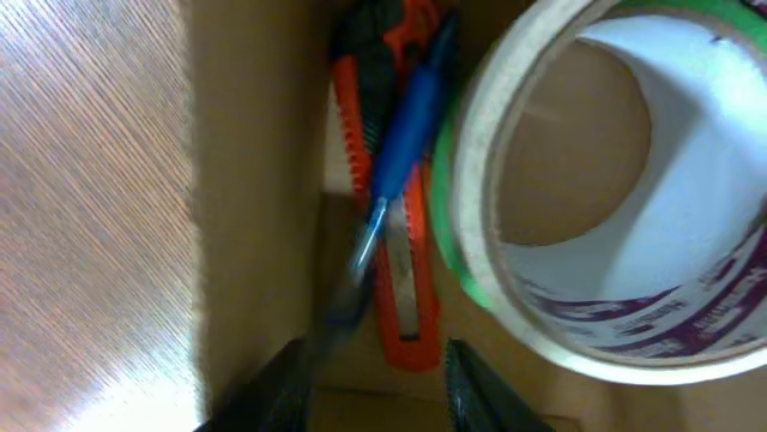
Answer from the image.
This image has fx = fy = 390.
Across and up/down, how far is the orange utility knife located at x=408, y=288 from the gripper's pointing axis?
right: 11 mm / down: 22 mm
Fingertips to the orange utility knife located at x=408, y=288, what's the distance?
~65 mm
